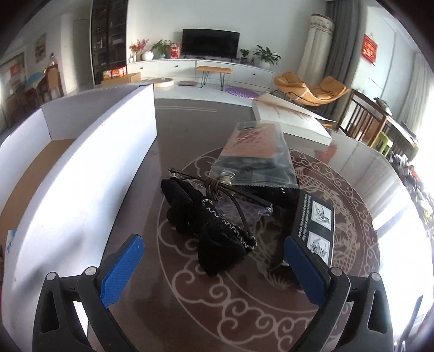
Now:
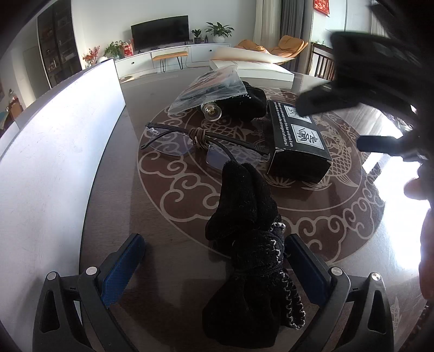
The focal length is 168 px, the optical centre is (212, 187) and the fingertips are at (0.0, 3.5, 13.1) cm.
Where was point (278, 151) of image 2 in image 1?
[283, 265]
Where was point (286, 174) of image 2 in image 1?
[289, 276]
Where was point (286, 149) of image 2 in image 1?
[291, 265]
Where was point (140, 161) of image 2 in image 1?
[160, 226]
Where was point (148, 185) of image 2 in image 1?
[164, 257]
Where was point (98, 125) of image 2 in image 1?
[123, 166]
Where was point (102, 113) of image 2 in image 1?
[130, 152]
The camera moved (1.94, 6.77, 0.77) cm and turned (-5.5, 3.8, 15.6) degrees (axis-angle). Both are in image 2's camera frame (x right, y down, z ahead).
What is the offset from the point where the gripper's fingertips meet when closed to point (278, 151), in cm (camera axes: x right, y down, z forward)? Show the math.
Match in image 1: (283, 265)
Lens distortion: too large to triangulate
Estimated depth ≈ 12.2 cm
Right of the camera ≈ 5.1 cm
Down from the camera ≈ -2.8 cm
Offset = (right, down, depth) − fingertips = (5.1, -2.8, 12.2) − (0.0, 3.5, 13.1) = (5.1, -6.3, -0.9) cm
If I closed now, would that point be between the fingertips? no
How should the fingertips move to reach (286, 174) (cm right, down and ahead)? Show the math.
Match in image 1: (289, 276)
Lens distortion: too large to triangulate
Estimated depth ≈ 14.2 cm
Right of the camera ≈ 6.8 cm
Down from the camera ≈ -1.2 cm
Offset = (right, down, depth) − fingertips = (6.8, -1.2, 14.2) − (0.0, 3.5, 13.1) = (6.8, -4.7, 1.1) cm
If I closed now, would that point be between the fingertips? no
